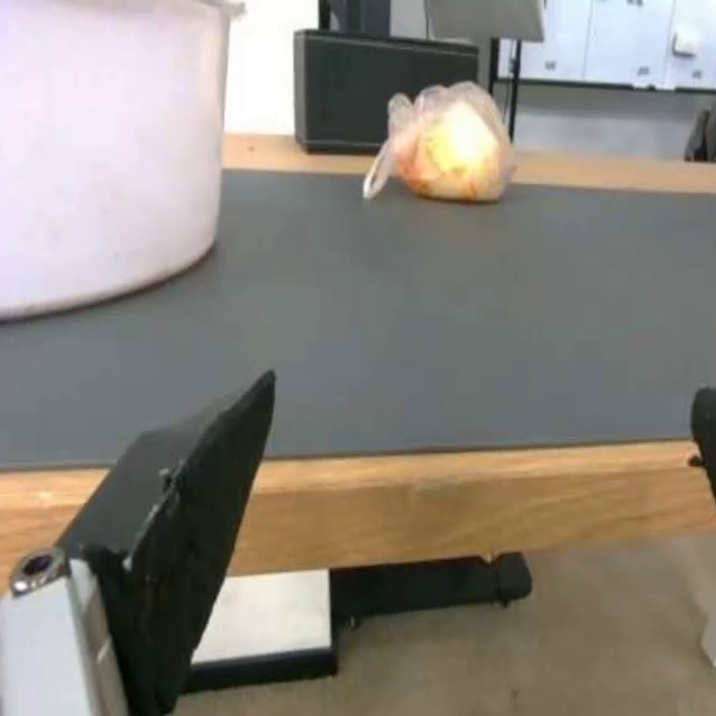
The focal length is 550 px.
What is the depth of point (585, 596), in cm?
129.5
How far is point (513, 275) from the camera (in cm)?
29.4
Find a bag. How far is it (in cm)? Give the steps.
Pixel: (449, 149)
Edges: (388, 139), (510, 143)
Apparent size = sqrt((510 - 388)**2 + (143 - 139)**2) = 122 px
Actual size ~ 10.0 cm
Depth = focal length * actual size / apparent size = 550 * 10.0 / 122 = 45.1 cm
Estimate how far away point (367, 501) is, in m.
0.147
